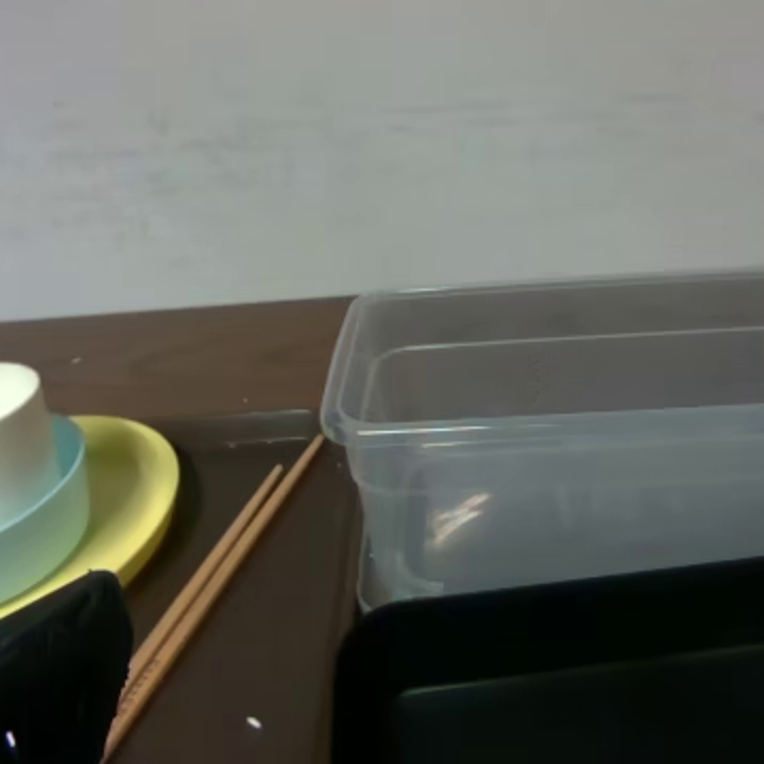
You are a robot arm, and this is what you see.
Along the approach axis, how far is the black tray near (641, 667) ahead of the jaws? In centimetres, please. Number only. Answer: 12.5
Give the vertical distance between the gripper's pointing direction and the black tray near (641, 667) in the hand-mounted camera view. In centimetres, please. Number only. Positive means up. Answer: -14.1
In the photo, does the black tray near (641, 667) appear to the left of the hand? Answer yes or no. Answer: no
